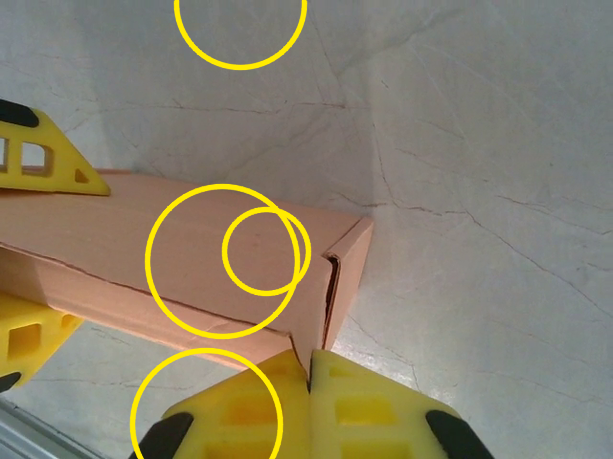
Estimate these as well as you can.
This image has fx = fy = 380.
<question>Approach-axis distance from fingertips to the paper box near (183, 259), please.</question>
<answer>About 22 millimetres.</answer>
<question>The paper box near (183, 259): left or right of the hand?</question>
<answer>Left.</answer>
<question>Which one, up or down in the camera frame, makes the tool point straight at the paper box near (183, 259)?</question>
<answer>Up.</answer>
